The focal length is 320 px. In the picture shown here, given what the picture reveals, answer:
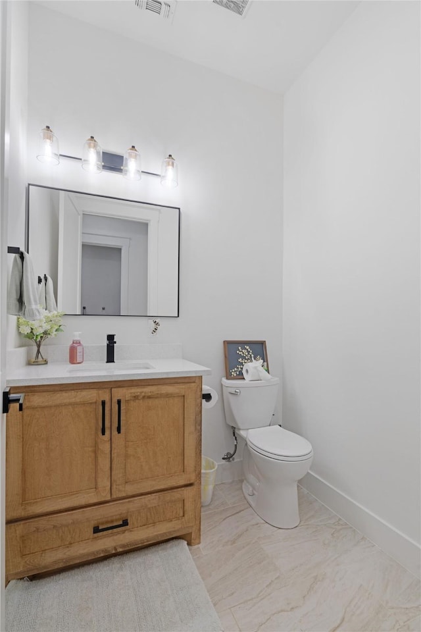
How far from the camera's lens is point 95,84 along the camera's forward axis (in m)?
2.07

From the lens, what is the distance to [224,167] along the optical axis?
2.41m

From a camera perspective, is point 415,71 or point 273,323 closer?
point 415,71

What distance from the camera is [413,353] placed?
62.0 inches

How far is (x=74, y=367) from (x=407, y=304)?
69.8 inches

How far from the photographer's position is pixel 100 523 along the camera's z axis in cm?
151

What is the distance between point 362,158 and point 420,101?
362mm

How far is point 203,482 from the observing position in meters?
2.03

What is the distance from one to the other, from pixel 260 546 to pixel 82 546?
89cm

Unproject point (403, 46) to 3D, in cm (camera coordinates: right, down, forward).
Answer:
(98, -136, 164)

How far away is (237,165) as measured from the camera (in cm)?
246

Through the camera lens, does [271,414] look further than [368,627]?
Yes

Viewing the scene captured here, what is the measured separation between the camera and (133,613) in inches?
50.6

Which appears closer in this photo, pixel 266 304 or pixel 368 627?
pixel 368 627

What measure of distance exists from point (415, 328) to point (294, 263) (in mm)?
1077

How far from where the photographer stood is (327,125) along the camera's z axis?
2.14 metres

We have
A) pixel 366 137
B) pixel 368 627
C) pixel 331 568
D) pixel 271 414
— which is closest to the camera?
pixel 368 627

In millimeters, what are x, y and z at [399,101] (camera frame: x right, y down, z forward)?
(967, -1095, 1661)

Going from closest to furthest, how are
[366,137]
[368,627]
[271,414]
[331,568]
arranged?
1. [368,627]
2. [331,568]
3. [366,137]
4. [271,414]

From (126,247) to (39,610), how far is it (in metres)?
1.82

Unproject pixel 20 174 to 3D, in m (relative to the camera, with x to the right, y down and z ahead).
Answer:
(-0.99, -0.73, 1.68)

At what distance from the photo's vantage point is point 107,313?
206 centimetres

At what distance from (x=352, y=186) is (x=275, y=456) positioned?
1.63 metres
